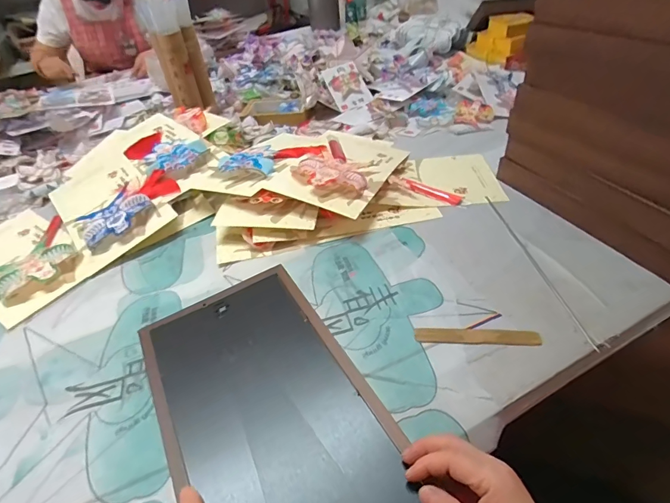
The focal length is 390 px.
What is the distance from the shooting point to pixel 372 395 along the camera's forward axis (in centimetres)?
39.0

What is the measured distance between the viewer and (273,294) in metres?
0.498

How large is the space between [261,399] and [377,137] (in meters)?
0.692

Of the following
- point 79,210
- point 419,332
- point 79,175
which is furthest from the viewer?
point 79,175

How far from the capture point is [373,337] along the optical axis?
19.40 inches

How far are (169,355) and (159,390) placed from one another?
40 millimetres

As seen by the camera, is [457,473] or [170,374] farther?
[170,374]

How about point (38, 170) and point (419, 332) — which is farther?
point (38, 170)

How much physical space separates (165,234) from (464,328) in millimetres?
536

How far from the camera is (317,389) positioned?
0.402 meters

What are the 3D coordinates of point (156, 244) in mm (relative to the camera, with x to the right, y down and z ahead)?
(-325, -12, 702)

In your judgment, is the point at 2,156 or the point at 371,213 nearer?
the point at 371,213

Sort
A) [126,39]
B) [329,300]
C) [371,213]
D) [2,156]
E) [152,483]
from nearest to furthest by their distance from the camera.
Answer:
[152,483] → [329,300] → [371,213] → [2,156] → [126,39]

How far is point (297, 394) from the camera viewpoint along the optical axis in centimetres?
40.0

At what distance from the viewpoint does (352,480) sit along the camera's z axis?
33.6 centimetres

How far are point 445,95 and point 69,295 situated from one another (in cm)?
97.2

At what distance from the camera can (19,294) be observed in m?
0.622

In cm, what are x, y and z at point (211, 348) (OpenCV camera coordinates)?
(-14.2, 11.3, 44.5)

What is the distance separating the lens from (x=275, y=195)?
657 mm

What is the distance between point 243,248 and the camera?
0.642m

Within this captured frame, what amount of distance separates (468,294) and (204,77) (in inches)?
37.01

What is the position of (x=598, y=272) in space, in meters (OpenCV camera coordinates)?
(0.364, 0.029, 0.542)

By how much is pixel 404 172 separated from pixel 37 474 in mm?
716
